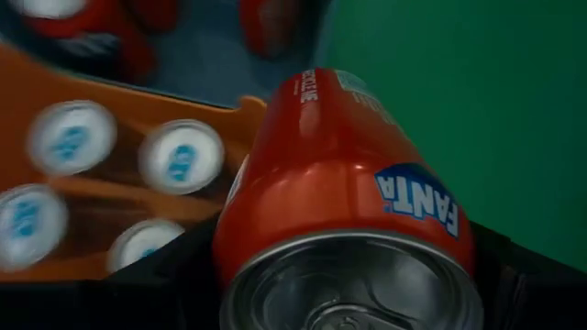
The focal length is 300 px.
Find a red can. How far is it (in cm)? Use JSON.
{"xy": [94, 31], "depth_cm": 25.8}
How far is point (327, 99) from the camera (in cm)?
9.7
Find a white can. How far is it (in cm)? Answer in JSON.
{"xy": [33, 209], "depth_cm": 19.7}
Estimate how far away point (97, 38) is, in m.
0.265
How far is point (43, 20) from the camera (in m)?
0.245
